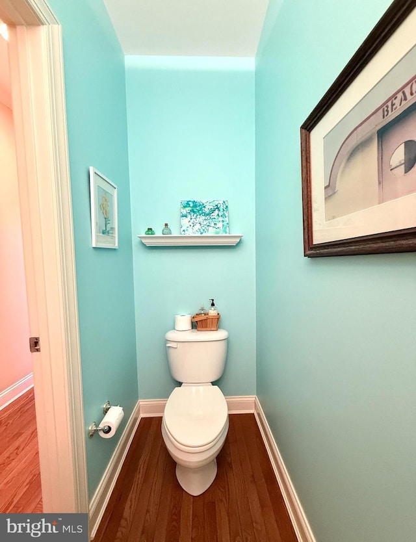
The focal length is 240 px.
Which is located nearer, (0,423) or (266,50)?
(266,50)

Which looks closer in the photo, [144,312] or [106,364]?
[106,364]

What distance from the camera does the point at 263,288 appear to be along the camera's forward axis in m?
1.60

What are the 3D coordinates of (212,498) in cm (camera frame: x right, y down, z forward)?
(2, 116, 120)

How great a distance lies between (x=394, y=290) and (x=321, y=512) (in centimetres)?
89

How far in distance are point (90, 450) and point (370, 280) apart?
130cm

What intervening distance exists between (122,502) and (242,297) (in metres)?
1.33

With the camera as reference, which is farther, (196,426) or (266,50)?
(266,50)

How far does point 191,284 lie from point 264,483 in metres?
1.23

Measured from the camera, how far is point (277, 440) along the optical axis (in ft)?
4.42

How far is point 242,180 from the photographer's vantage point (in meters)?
1.73

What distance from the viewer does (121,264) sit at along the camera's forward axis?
4.95 ft

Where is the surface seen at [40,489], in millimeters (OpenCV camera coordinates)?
(-894, 1168, 1261)

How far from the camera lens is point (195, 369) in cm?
158

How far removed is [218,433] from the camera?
1.15m

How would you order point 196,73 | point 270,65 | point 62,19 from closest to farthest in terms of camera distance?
point 62,19, point 270,65, point 196,73

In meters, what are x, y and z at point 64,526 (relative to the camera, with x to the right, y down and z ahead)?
(-0.53, 0.95, 0.88)

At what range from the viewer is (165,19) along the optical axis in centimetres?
140

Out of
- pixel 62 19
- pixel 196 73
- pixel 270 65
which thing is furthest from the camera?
pixel 196 73

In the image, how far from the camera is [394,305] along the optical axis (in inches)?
21.2

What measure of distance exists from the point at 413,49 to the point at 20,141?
1.11 metres

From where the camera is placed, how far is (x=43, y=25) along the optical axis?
80 cm

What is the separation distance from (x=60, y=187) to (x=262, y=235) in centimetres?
118
